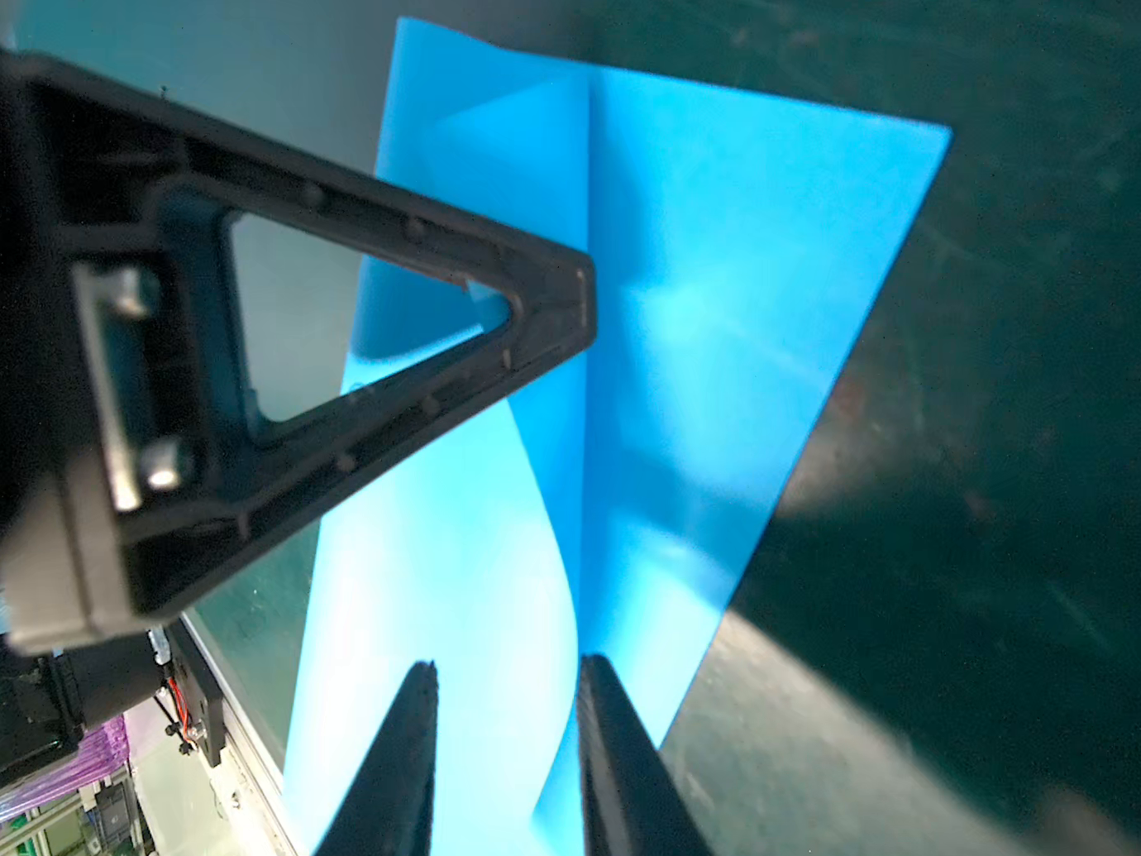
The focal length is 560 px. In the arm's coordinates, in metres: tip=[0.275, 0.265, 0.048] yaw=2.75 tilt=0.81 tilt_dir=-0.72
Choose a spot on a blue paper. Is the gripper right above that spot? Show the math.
Blue paper: pixel (567, 530)
Going straight down, the gripper lands at: (607, 597)
Error right in the picture ≈ -0.007 m
Error up in the picture ≈ 0.015 m
Picture right, in the arm's axes = (cos(yaw), sin(yaw)) = (cos(2.75), sin(2.75)) = (-0.924, 0.382)
Picture up, in the arm's axes = (-sin(yaw), cos(yaw)) = (-0.382, -0.924)
Move = error right × picture right + error up × picture up = -0.007 × (-0.924, 0.382) + 0.015 × (-0.382, -0.924) = (0.001, -0.017) m
New position = tip + move = (0.275, 0.265) + (0.001, -0.017) = (0.276, 0.248) m
Distance to move = √(0.001² + (-0.017)²) = 0.017 m
Lined up (within 0.02 m)? 0.017 < 0.02, so yes
